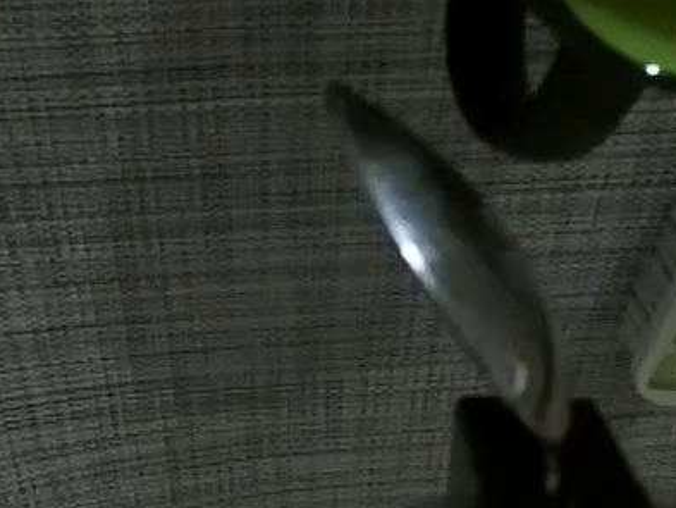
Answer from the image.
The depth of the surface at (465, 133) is 35.2 cm.
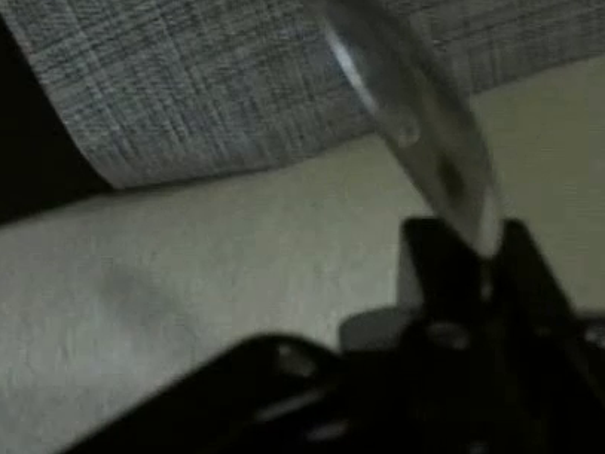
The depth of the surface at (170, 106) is 40.9 cm.
